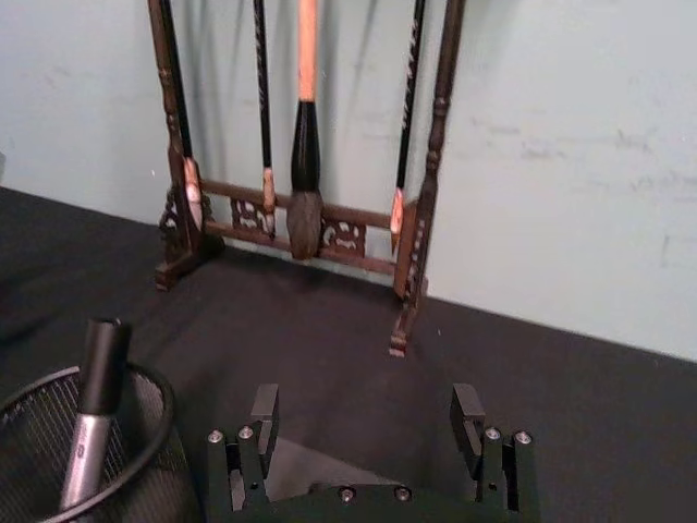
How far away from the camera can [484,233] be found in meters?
0.395

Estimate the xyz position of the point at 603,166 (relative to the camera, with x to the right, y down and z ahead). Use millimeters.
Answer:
(200, -74, 330)

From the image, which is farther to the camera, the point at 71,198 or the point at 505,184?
the point at 71,198

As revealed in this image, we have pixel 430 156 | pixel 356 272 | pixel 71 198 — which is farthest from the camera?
pixel 71 198

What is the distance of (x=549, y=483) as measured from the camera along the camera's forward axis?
0.274 m

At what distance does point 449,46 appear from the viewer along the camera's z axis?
0.934 feet

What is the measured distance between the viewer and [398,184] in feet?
1.113

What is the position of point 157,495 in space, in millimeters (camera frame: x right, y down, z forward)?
(-88, 109, 198)

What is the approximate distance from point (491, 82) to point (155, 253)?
40.4 centimetres

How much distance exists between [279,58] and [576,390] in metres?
0.386

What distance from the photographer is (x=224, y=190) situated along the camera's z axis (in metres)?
0.418

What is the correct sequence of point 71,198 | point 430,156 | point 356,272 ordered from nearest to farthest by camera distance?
point 430,156 < point 356,272 < point 71,198

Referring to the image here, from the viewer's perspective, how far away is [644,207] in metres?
0.333

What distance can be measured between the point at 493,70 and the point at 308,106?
0.479 ft

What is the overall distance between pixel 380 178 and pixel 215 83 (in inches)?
7.77

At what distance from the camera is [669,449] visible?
0.296 m

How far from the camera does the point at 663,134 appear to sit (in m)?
0.306

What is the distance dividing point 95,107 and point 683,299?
0.649m

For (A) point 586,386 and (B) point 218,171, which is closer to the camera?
(A) point 586,386

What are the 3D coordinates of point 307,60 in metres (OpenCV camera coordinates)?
(-0.028, -0.147, 0.311)

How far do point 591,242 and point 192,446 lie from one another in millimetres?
350

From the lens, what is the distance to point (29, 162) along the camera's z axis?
2.050 feet

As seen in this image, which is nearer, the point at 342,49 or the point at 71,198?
the point at 342,49
